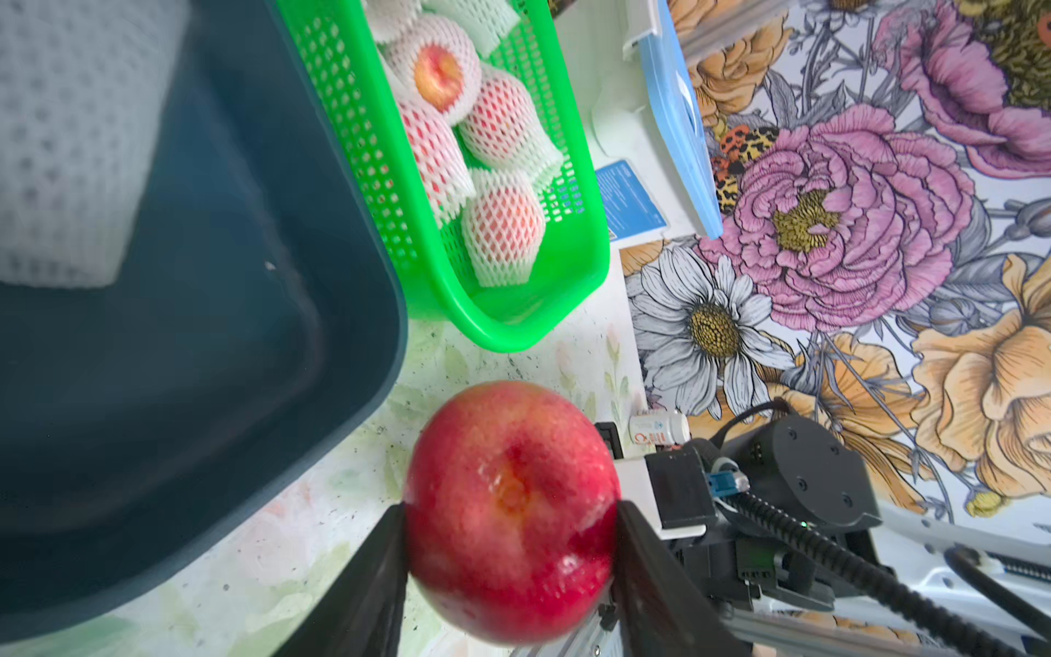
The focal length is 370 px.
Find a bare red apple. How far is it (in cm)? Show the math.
Pixel: (512, 512)
Edge pixels: (405, 502), (615, 524)
Size in the image = √((615 - 405)² + (524 - 502)²) = 211 px
True size ≈ 5.1 cm
Distance = focal length × true size / size in the image = 370 × 5.1 / 211 = 8.9 cm
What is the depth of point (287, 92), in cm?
17.2
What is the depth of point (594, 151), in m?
0.405
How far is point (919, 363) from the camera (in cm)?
55.6
